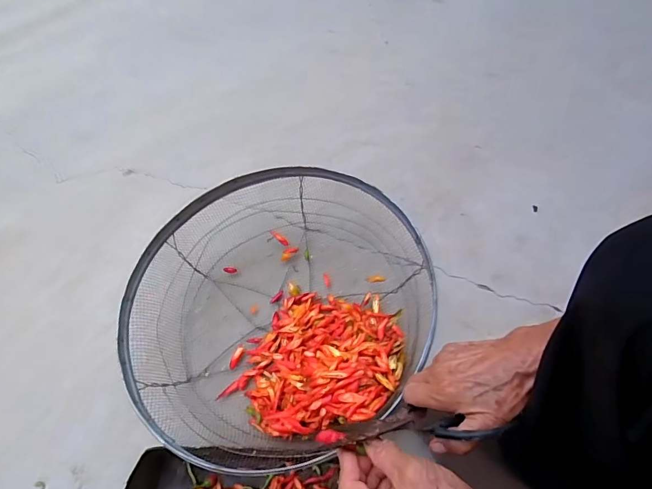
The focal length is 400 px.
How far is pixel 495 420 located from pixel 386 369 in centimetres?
20.9

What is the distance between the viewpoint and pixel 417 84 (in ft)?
3.145

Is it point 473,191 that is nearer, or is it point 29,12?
point 473,191

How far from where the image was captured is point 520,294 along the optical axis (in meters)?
0.641

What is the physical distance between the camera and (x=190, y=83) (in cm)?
106.8

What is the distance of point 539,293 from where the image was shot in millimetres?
635

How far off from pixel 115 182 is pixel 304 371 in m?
0.620

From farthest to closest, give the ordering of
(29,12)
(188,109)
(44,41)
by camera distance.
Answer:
(29,12) > (44,41) > (188,109)

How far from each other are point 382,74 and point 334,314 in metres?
0.635

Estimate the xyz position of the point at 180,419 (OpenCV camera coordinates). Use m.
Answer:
(-0.195, 0.235, 0.539)

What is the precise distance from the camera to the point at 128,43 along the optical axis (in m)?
1.172

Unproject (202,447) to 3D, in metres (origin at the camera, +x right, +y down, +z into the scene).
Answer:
(-0.162, 0.267, 0.525)

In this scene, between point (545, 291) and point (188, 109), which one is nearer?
point (545, 291)

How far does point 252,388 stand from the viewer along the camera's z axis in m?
0.605

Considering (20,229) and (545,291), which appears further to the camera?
(20,229)

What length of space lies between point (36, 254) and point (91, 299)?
0.585 ft

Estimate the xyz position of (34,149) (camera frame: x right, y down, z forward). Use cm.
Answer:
(-68.2, -22.1, 96.3)

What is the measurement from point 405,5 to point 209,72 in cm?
64.5

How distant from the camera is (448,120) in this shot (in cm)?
90.2

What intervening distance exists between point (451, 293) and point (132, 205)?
660mm

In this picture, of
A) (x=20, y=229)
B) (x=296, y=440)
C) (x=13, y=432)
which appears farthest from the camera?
(x=20, y=229)

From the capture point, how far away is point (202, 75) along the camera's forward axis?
108.4 cm

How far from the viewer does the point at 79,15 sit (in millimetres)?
1362
